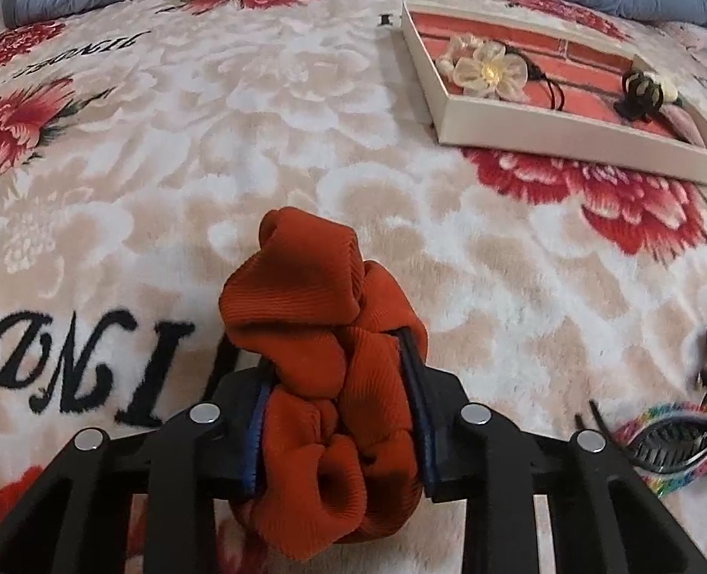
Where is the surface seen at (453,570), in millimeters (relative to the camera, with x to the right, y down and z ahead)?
(34, 96, 103)

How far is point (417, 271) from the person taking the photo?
179mm

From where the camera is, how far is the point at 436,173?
0.724 ft

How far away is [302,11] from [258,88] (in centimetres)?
24.7

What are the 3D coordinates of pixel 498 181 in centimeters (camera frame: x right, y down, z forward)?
(8.8, -6.2, 22.0)

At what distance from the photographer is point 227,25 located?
380 mm

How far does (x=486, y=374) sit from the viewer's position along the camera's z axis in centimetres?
15.1

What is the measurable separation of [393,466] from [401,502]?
0.011 m

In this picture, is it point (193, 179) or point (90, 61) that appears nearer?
point (193, 179)

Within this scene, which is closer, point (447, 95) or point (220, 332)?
point (220, 332)

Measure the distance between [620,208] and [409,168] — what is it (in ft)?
0.479

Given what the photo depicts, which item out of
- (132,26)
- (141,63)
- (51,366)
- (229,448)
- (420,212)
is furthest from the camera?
(132,26)

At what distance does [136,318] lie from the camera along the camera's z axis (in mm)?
153

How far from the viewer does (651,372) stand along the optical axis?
0.147 metres

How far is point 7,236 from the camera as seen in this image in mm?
176

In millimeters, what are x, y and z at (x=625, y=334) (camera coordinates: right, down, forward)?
(134, 27, 159)

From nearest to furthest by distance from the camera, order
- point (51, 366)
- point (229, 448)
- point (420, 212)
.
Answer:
point (229, 448) → point (51, 366) → point (420, 212)

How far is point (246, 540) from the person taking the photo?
10.5 cm

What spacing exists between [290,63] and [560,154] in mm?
237

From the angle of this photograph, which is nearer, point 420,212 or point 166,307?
point 166,307

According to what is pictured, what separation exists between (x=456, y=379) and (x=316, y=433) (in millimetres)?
36

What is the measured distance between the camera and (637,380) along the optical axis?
0.145 metres

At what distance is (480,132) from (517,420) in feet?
0.568
